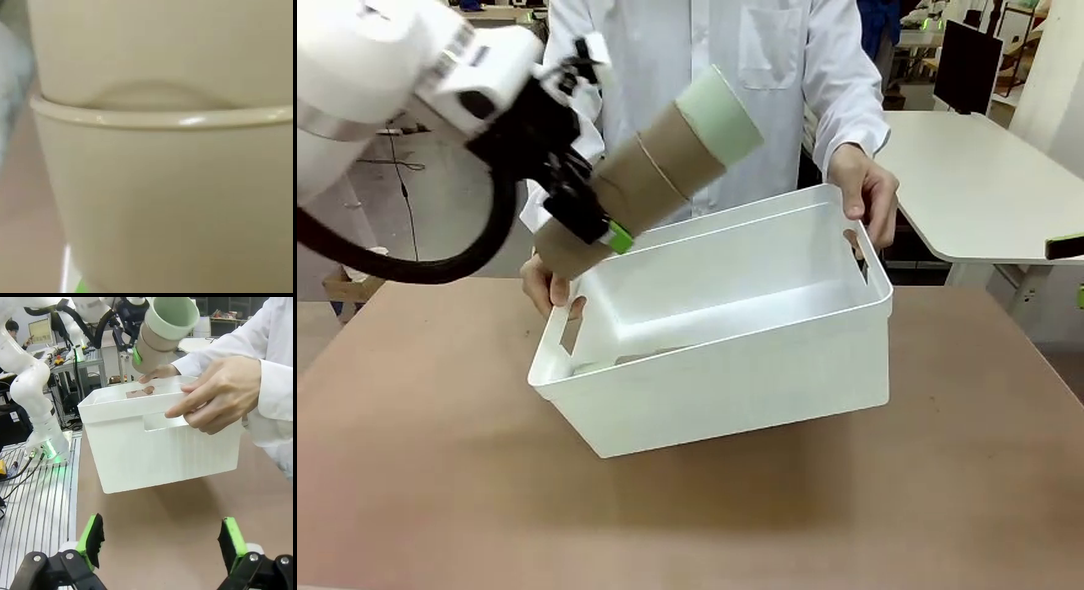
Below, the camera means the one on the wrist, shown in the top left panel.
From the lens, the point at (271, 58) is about 5.7 centimeters away.
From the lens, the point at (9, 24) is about 190.2 centimeters away.
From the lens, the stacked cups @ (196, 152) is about 6.2 centimeters away.
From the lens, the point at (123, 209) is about 7.0 centimeters away.
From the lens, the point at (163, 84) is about 6.0 centimeters away.
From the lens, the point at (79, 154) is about 6.9 centimeters away.
